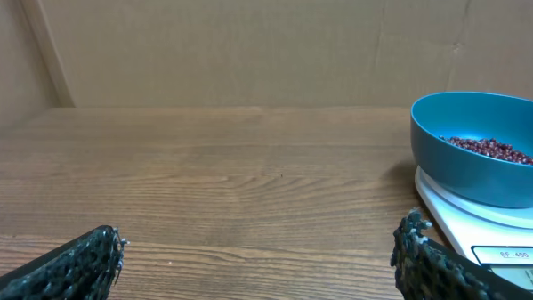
depth reading for the white scale @ column 495, row 234 = 10.6 inches
sideways offset of the display @ column 524, row 276 from fingertips = right: 8.6 inches
Camera frame vertical offset sign from the gripper's centerline for the display @ column 524, row 276 = down
the bowl @ column 477, row 116 sideways distance from gripper = right: 11.0 inches
lateral move to align with the white scale @ column 495, row 234 = right: 8.7 inches
measured depth of the bowl @ column 477, row 116 = 14.5 inches
